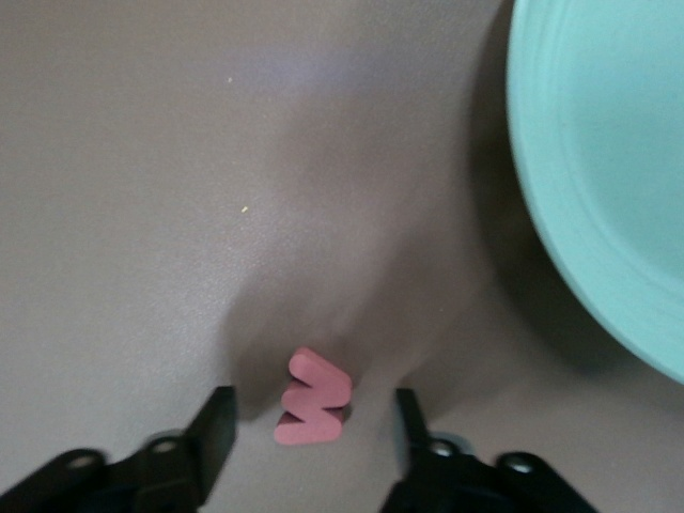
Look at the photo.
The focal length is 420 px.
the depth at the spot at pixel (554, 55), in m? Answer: The camera is 0.122 m from the spot at pixel (554, 55).
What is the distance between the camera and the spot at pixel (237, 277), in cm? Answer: Its depth is about 15.2 cm.
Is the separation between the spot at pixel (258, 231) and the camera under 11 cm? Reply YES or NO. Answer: NO.
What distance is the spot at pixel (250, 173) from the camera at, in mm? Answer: 146 mm from the camera.
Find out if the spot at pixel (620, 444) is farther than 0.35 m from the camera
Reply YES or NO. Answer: NO.
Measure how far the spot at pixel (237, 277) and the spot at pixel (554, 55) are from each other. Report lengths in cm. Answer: Approximately 12.6 cm.
